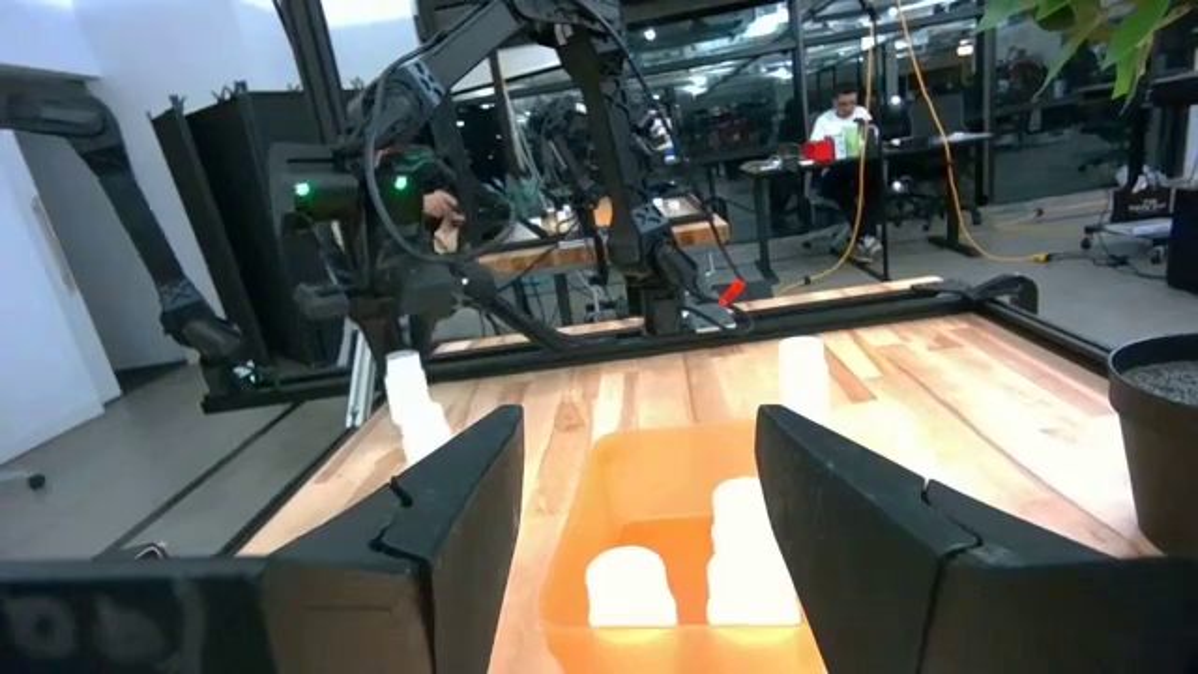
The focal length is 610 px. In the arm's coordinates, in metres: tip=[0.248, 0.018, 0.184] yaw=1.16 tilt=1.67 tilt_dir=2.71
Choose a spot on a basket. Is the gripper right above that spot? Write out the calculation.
Basket: at (564, 564)
Where the gripper would land: below the picture
Gap right in the picture ~ -0.054 m
Gap up in the picture ~ 0.161 m
Picture right, in the arm's axes = (cos(yaw), sin(yaw)) = (cos(1.16), sin(1.16)) = (0.399, 0.917)
Picture up, in the arm's axes = (-sin(yaw), cos(yaw)) = (-0.917, 0.399)
Move = gap right * picture right + gap up * picture up = -0.054 * (0.399, 0.917) + 0.161 * (-0.917, 0.399) = (-0.169, 0.015) m
Goal = tip + move = (0.248, 0.018) + (-0.169, 0.015) = (0.079, 0.033) m
Length of the move = sqrt((-0.169)**2 + 0.015**2) = 0.170 m
Lined up (within 0.02 m)? 0.170 >= 0.02, so no
